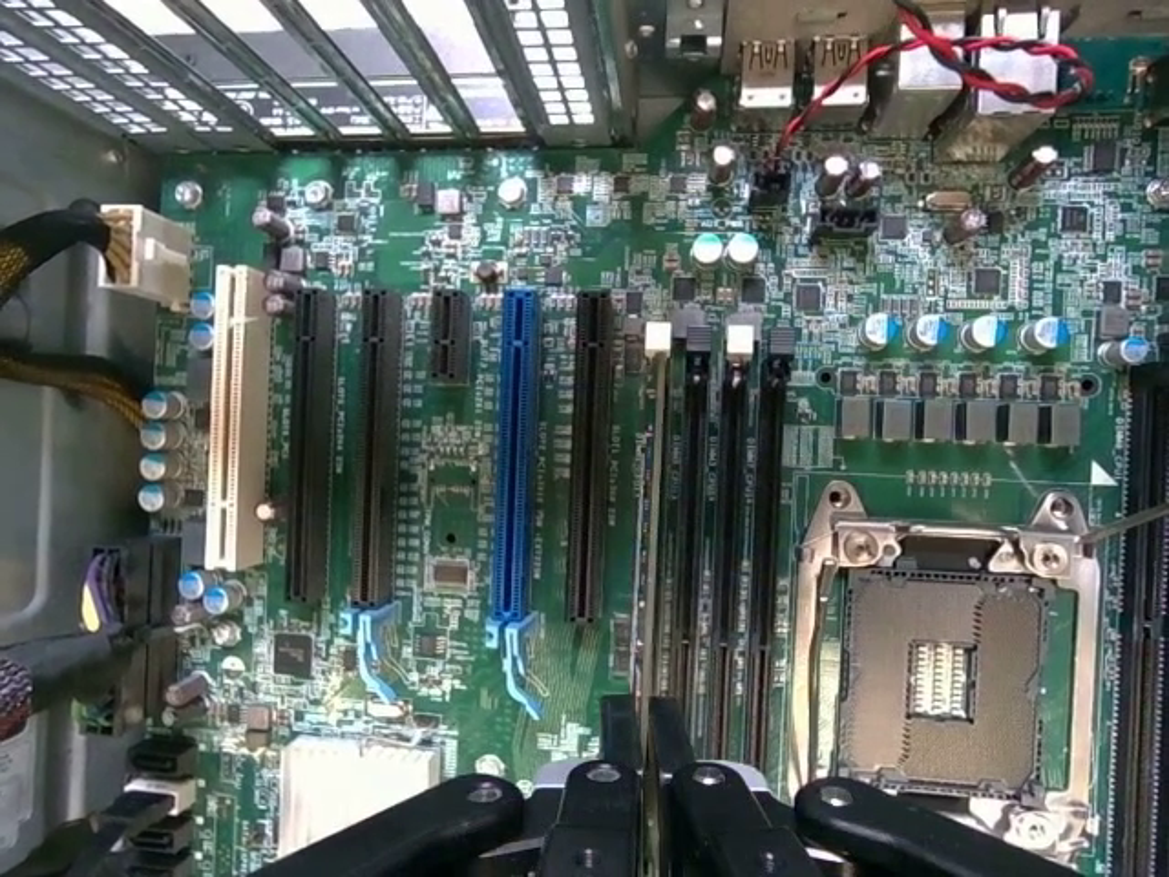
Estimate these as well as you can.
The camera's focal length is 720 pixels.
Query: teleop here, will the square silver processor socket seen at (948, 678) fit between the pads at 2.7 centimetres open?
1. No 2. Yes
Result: 1
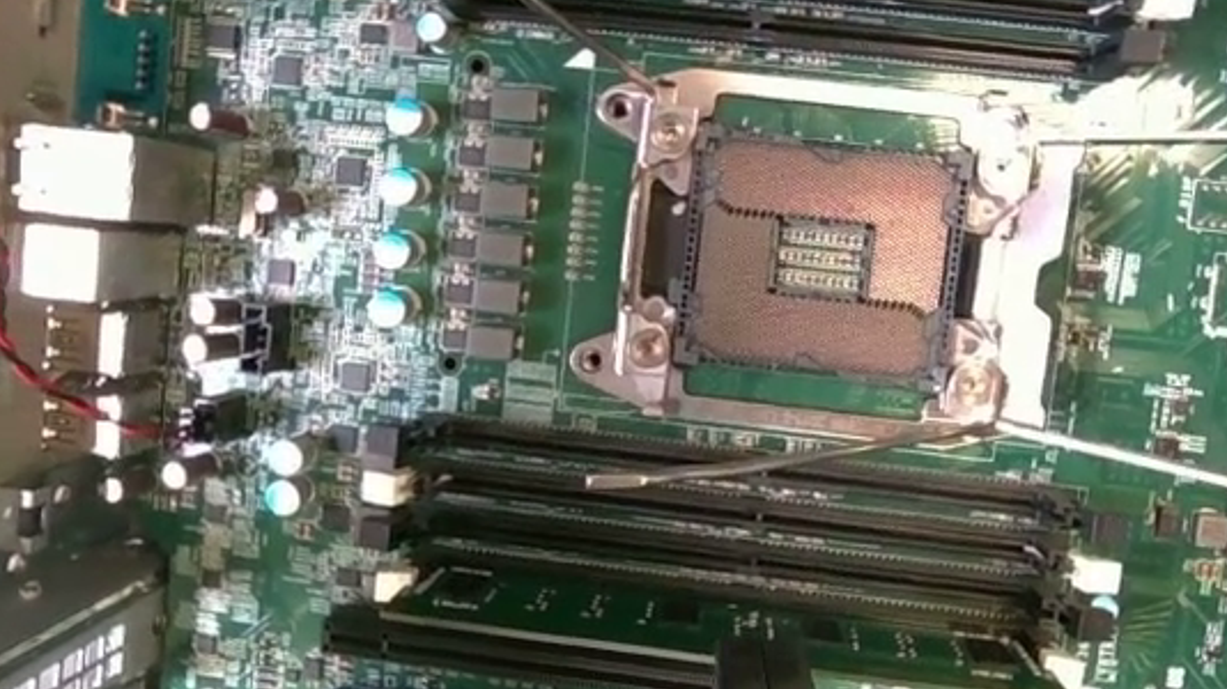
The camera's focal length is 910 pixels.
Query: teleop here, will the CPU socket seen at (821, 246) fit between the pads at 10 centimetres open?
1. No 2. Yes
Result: 2
